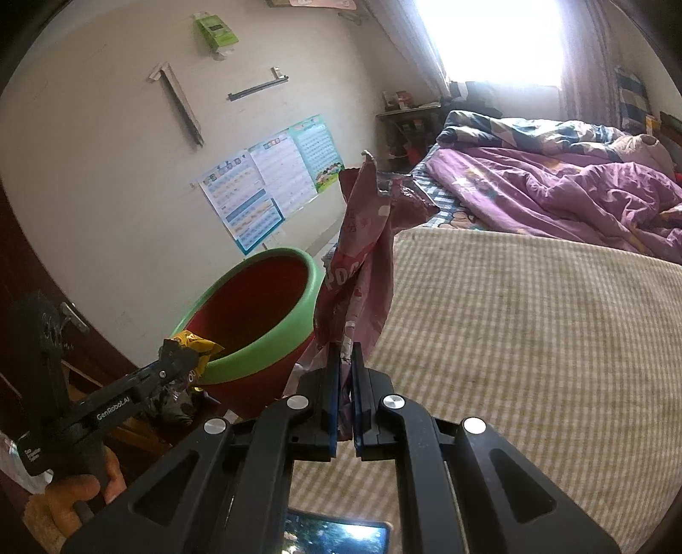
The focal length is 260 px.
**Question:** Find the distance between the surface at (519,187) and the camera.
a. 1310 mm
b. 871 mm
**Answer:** b.

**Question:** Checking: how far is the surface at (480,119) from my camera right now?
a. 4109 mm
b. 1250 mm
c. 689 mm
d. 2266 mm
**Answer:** b.

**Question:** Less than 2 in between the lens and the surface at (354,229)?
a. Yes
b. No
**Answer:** b.

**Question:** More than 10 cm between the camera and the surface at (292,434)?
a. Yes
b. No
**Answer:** b.

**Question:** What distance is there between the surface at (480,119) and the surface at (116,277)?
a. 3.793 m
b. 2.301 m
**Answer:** b.

